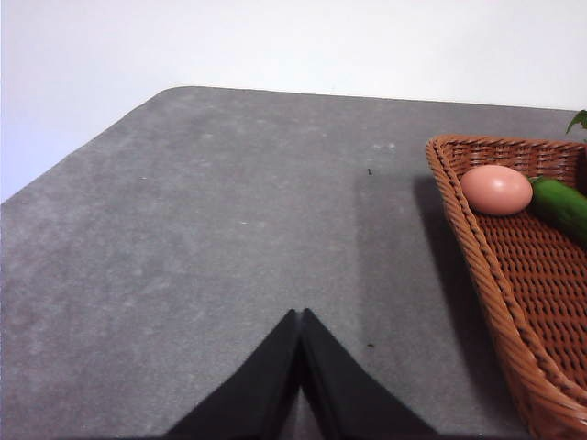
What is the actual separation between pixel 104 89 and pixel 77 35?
0.091 m

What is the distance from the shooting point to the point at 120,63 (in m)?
0.710

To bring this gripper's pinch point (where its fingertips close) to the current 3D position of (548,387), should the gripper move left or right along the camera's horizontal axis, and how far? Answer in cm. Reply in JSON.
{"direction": "right", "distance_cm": 10.1}

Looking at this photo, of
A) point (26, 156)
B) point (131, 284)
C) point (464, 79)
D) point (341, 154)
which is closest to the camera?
point (131, 284)

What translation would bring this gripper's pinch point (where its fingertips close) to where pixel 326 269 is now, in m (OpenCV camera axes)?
(0.020, 0.009, 0.204)

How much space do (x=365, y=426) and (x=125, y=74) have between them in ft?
2.543

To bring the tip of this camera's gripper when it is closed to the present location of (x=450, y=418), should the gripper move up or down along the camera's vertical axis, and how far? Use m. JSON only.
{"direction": "down", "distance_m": 0.078}

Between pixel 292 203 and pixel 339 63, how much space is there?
1.202ft

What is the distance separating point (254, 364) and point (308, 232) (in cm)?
28.2

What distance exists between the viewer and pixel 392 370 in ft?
0.824

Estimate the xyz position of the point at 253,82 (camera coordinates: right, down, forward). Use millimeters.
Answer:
(-79, -234, 705)

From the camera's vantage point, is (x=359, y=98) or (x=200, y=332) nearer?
(x=200, y=332)

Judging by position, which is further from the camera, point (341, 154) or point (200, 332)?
point (341, 154)

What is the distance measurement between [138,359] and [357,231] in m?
0.205

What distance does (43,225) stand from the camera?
14.32 inches

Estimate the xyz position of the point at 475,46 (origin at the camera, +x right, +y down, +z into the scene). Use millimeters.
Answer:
(271, -270, 648)

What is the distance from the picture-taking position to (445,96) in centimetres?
69.2

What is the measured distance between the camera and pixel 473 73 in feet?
2.198

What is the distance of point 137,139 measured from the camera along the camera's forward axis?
0.530 meters

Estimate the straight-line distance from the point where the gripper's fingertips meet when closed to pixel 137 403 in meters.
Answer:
0.155

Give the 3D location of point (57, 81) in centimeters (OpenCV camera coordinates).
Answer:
(-42.7, -24.6, 73.6)

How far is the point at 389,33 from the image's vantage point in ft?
2.129

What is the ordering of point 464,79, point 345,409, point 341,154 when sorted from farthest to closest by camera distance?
point 464,79, point 341,154, point 345,409

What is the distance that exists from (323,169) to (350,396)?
411mm

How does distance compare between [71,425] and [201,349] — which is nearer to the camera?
[71,425]

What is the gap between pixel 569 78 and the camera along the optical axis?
66.1 centimetres

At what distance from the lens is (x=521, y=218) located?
1.219 ft
